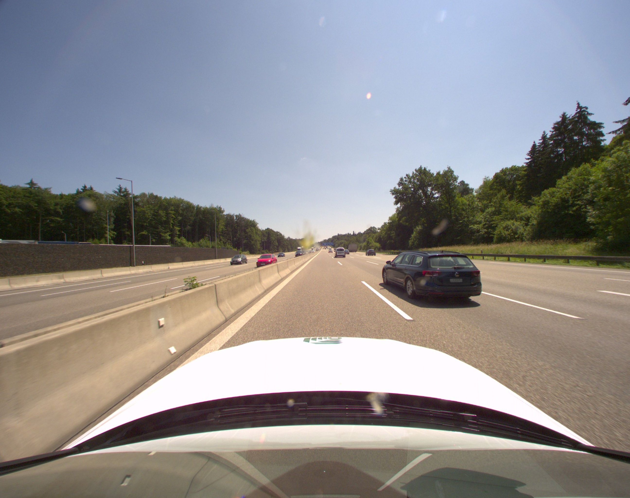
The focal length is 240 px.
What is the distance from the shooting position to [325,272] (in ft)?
49.7

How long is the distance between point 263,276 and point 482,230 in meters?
56.4

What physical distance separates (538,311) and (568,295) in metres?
3.09

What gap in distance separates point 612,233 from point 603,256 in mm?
7622

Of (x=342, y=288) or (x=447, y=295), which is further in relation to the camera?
(x=342, y=288)

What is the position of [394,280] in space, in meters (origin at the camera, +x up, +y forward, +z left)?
(-1.18, 8.68, -2.78)

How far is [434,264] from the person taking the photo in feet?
19.9

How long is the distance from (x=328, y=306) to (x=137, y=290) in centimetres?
1203

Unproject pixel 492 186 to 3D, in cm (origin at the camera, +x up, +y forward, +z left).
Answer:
(1704, 6661, -4894)

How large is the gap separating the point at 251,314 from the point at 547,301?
7906 mm

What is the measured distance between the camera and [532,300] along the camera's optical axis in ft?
21.7

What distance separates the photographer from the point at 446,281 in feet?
17.3

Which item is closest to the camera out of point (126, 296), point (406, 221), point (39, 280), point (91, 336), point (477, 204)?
point (91, 336)

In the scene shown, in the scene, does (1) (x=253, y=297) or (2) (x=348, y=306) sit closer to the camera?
(2) (x=348, y=306)

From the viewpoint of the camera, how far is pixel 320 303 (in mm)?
6615

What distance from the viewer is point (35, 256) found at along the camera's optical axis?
21.9 metres

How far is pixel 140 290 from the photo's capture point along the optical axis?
12800mm

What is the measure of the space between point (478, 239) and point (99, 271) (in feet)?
207

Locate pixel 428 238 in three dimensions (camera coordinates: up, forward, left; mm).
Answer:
(2556, 66839, -30892)

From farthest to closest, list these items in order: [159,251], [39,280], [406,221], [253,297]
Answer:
[406,221] → [159,251] → [39,280] → [253,297]

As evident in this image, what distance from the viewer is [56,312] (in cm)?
842

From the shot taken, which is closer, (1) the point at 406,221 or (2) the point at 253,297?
(2) the point at 253,297

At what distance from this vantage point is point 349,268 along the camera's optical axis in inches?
701
